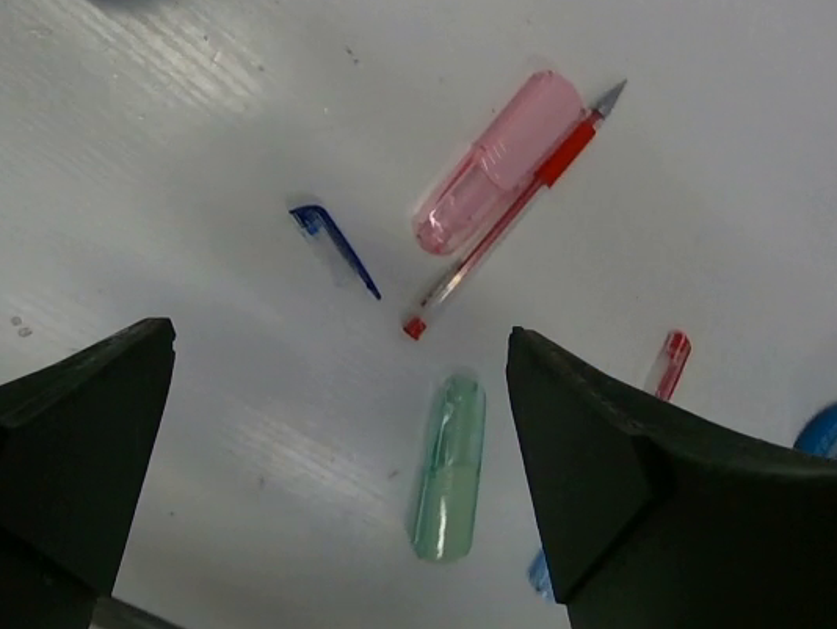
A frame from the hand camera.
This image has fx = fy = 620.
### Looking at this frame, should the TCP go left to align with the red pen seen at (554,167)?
nope

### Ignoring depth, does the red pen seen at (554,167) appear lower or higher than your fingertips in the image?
higher

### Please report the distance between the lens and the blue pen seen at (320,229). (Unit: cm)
24.3 cm

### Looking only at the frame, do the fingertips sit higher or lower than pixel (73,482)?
higher

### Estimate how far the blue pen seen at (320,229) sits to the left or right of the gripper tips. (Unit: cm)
left by 1.0 cm

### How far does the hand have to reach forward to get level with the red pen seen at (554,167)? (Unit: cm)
11.1 cm

